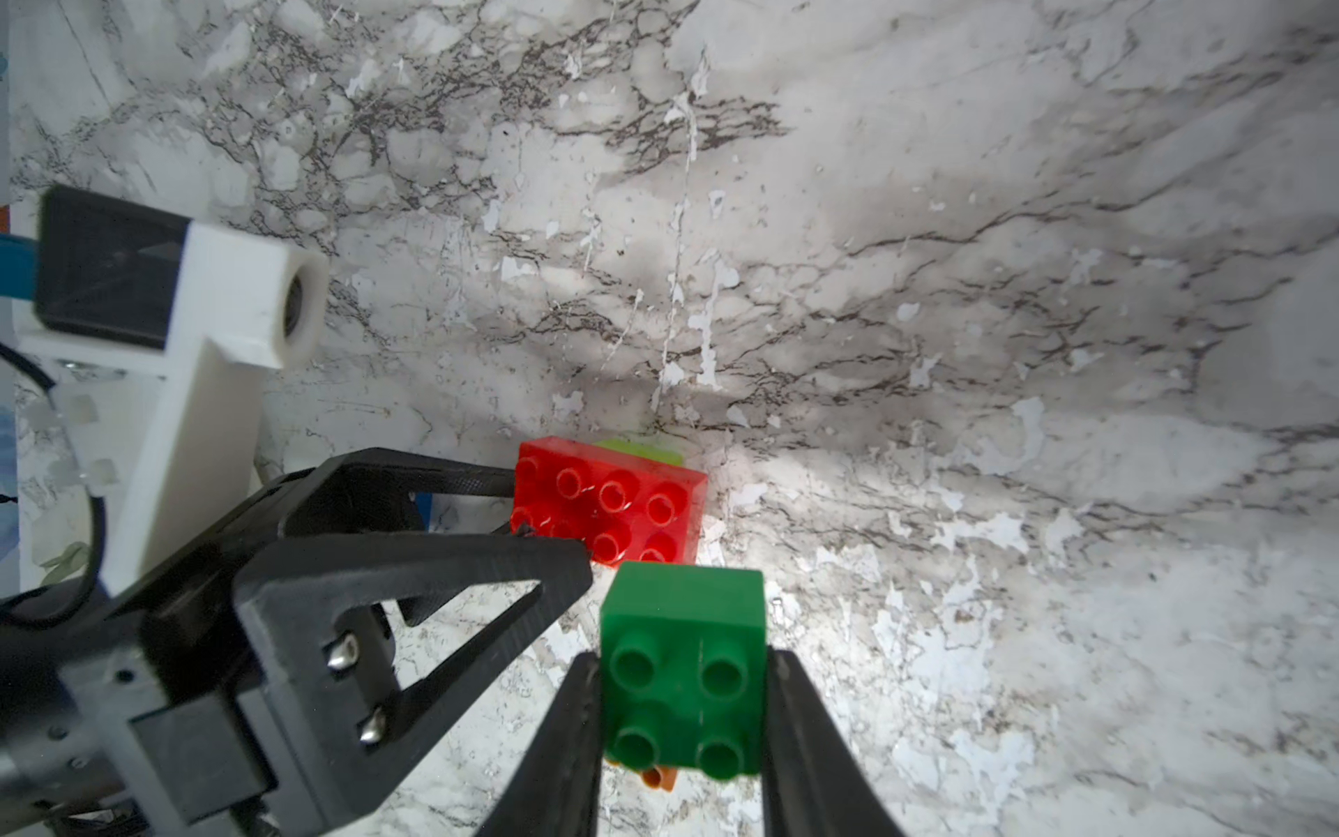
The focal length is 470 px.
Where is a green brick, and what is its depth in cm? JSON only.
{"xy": [681, 617], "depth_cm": 8.2}
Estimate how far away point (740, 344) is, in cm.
17.2
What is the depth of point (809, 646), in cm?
17.0
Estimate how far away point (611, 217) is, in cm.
18.4
